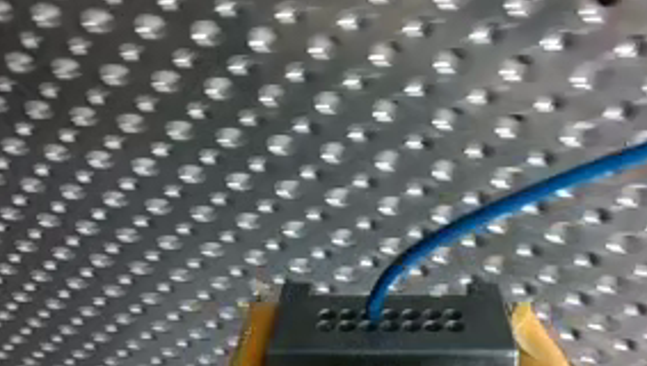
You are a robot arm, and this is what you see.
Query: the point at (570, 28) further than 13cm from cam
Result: Yes
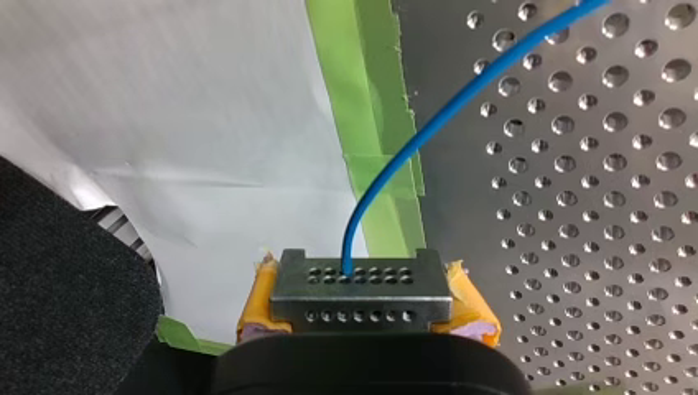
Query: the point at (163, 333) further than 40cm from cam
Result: Yes
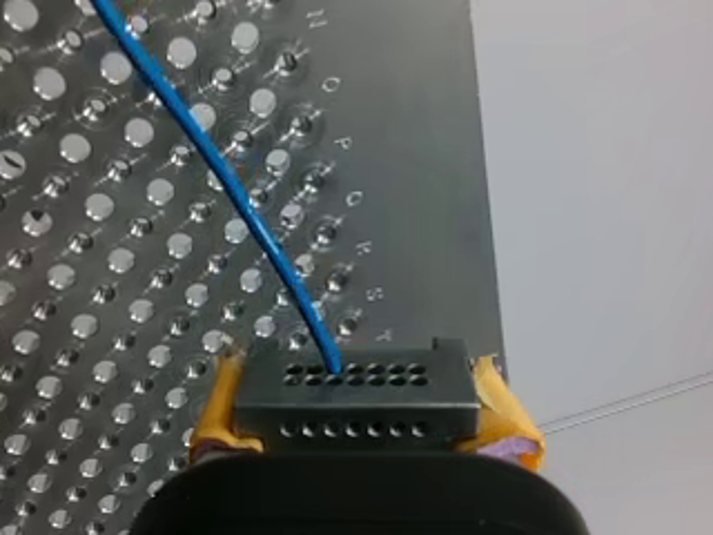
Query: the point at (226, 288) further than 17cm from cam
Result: Yes
